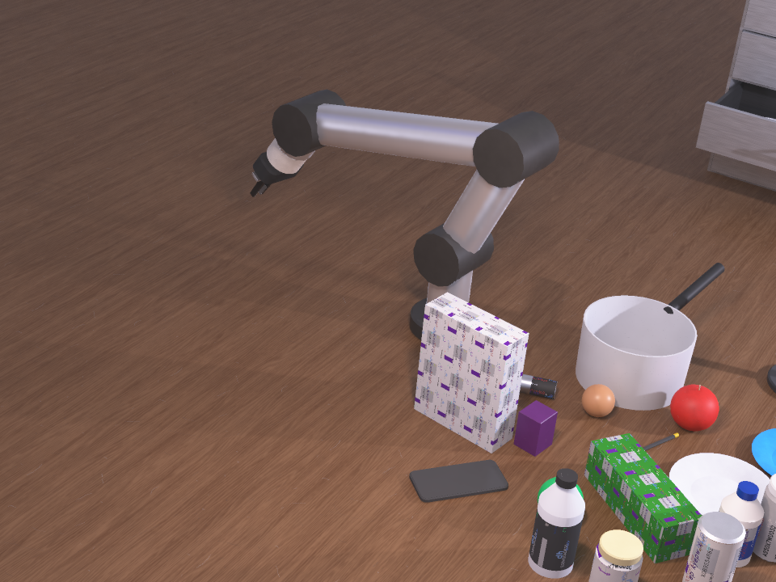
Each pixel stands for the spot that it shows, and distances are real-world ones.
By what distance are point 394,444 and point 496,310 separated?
48.0 centimetres

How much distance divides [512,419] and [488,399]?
7.3 cm

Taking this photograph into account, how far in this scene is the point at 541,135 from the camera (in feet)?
6.801

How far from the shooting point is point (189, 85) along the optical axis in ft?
10.759

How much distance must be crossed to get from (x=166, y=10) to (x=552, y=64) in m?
1.167

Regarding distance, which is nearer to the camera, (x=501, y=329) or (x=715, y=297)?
(x=501, y=329)

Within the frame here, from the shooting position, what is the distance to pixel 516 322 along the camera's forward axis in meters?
2.401

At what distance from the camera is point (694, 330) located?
2.206 metres

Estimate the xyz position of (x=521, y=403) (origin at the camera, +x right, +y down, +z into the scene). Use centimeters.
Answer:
(23.3, 19.7, 217.4)

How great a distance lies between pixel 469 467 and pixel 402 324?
437 millimetres

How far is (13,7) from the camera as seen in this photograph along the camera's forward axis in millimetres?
3681

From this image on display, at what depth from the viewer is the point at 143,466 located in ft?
6.410

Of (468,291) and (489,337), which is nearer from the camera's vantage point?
(489,337)

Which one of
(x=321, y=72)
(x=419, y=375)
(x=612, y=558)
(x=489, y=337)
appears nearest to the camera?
(x=612, y=558)

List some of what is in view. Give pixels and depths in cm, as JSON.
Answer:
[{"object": "box", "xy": [642, 496], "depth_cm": 187.2}, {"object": "bottle", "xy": [557, 527], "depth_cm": 176.1}]

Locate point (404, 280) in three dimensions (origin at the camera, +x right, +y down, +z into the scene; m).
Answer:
(0.033, -0.022, 2.505)

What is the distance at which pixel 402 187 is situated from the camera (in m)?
2.858

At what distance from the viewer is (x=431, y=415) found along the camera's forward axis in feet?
6.930
